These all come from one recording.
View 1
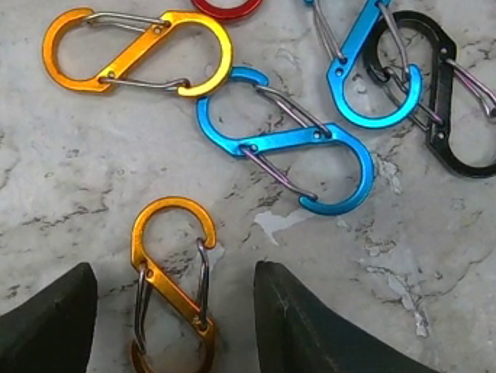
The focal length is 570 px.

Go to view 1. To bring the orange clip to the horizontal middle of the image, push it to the right.
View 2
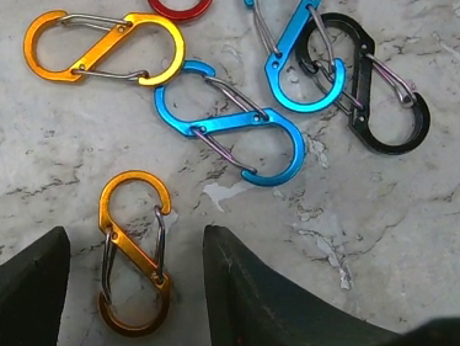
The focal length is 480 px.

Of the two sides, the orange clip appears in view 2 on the left.
